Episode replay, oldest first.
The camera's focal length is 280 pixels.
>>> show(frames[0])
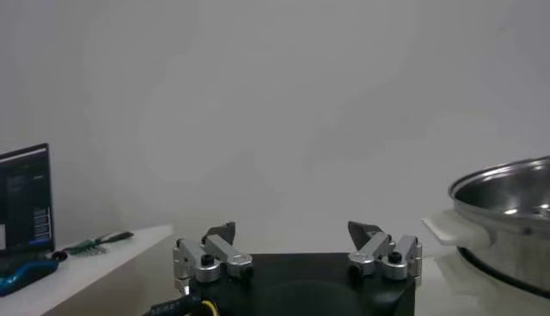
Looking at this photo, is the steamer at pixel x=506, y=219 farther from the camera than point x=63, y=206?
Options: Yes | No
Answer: No
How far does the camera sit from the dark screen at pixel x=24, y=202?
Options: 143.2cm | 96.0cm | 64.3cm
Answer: 64.3cm
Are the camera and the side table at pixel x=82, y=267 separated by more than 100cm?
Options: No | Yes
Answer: No
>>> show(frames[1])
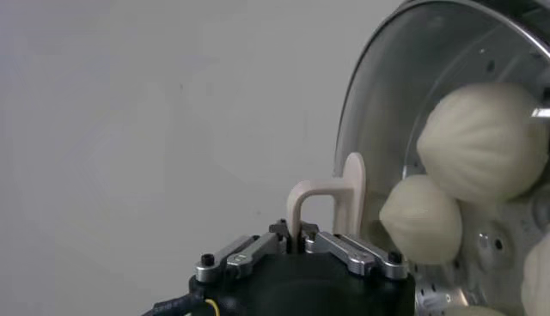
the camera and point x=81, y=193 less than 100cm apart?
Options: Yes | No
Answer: Yes
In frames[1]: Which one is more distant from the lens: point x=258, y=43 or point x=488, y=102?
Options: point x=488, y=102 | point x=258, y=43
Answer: point x=258, y=43
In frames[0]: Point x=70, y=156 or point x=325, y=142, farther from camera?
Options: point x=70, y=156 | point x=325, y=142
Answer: point x=70, y=156
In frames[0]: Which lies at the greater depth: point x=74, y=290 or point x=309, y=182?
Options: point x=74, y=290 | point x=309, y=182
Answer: point x=309, y=182
